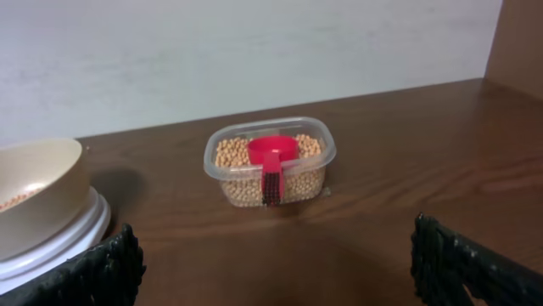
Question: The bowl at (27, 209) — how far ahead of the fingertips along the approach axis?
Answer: Roughly 0.131m.

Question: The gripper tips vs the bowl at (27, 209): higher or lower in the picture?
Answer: In the picture, the gripper tips appear lower than the bowl at (27, 209).

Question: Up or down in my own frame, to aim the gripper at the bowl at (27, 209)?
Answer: Shift down.

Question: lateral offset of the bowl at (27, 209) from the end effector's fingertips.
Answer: About 0.222m left.

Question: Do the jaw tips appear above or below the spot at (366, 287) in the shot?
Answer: In the shot, the jaw tips are above the spot at (366, 287).

